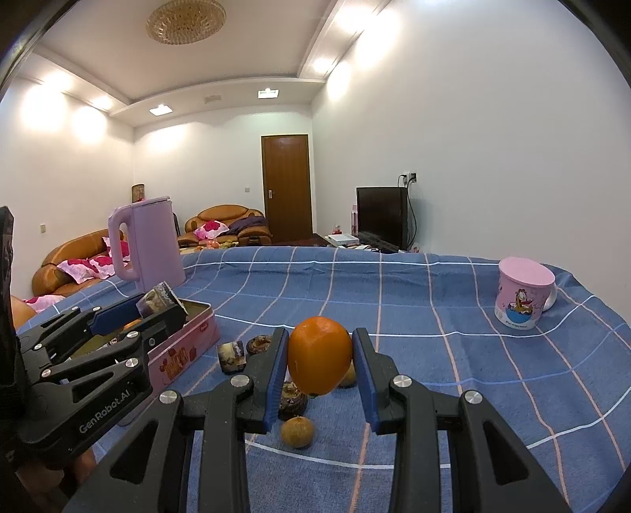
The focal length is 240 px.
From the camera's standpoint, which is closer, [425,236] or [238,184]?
[425,236]

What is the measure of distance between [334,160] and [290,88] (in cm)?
162.6

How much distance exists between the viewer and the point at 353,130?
235.2 cm

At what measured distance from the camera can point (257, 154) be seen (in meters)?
3.940

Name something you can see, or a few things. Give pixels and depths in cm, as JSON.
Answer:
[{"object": "small can", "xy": [232, 357], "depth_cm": 23.4}, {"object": "pink cartoon mug", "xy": [523, 296], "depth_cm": 24.7}, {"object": "small brown fruit", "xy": [298, 431], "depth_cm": 15.1}]

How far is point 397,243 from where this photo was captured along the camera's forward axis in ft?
5.484

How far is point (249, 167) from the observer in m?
3.970

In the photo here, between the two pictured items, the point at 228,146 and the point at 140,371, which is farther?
the point at 228,146

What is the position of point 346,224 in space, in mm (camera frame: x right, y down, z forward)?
(359, -603, 3048)

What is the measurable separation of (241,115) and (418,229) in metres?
3.914

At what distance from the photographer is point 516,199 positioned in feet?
2.561

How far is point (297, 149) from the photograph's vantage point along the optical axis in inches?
161.38

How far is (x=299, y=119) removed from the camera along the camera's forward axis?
3.921 metres

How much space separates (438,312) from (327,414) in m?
0.245

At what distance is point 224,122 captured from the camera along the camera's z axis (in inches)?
141.80

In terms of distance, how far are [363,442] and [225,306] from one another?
32.5 centimetres

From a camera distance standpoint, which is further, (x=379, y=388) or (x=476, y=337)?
(x=476, y=337)

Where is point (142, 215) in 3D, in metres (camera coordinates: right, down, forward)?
(-0.384, -0.122, 0.416)
